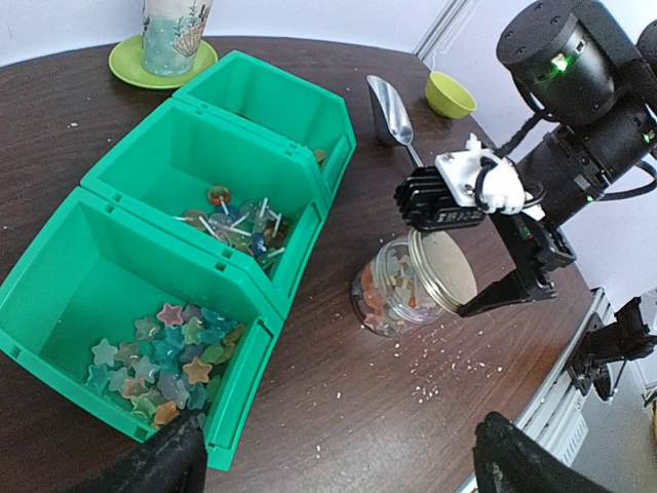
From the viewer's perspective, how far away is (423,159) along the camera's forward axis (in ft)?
1.683

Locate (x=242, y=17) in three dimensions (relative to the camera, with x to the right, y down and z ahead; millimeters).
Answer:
(-161, -408, 480)

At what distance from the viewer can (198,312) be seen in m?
0.259

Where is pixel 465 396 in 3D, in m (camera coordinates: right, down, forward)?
(0.140, 0.152, 0.339)

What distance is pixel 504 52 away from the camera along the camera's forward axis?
0.521ft

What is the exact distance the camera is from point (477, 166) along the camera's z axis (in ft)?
0.618

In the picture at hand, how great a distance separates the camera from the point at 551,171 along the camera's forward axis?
19.5 cm

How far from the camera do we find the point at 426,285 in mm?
261

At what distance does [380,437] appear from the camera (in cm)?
28.2

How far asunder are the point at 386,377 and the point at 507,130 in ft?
2.201

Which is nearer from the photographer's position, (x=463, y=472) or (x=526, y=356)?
(x=463, y=472)

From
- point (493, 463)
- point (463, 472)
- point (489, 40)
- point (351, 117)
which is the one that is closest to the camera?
point (493, 463)

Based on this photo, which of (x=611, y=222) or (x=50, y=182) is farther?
(x=611, y=222)

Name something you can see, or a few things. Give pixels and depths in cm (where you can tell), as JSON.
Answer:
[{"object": "small yellow-green cup", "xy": [450, 95]}, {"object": "clear jar", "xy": [388, 300]}, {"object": "metal scoop", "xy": [390, 111], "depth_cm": 45.0}, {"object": "mug", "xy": [175, 31], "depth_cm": 31.4}]

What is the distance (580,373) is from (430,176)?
18.30 inches

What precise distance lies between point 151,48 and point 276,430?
1.447ft

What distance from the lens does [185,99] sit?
0.267m

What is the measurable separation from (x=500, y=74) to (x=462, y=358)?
2.186 ft
